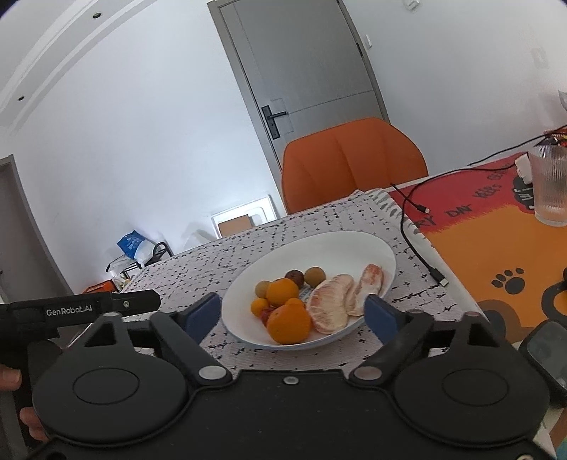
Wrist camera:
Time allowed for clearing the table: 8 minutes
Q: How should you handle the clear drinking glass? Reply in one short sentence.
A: Grip it gently around the sides and keep it upright.
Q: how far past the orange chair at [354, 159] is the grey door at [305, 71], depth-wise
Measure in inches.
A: 26.1 inches.
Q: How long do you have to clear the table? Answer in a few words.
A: 8 minutes
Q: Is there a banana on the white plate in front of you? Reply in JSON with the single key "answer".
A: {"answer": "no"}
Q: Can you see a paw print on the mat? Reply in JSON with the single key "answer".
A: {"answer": "yes"}
